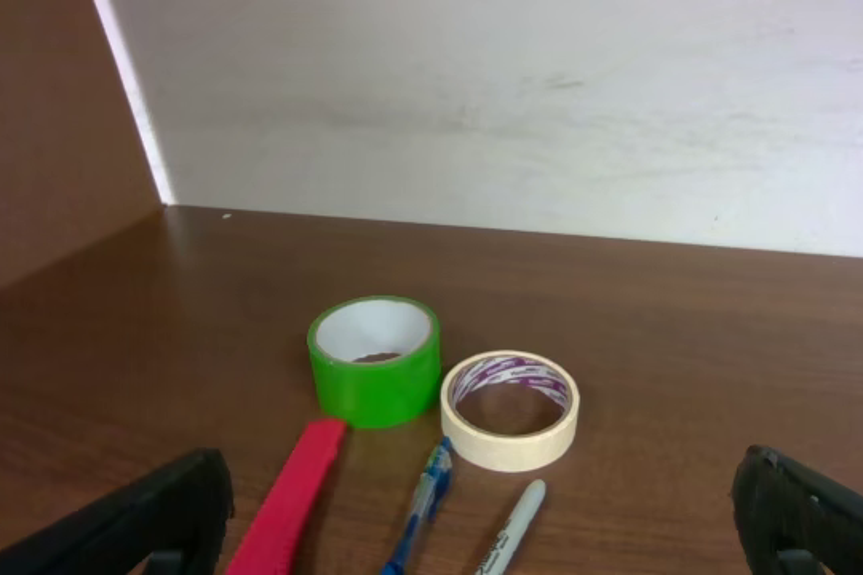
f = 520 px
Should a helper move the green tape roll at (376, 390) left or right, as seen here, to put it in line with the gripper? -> right
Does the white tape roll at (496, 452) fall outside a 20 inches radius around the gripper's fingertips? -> no
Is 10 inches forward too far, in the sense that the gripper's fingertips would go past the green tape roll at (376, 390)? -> yes
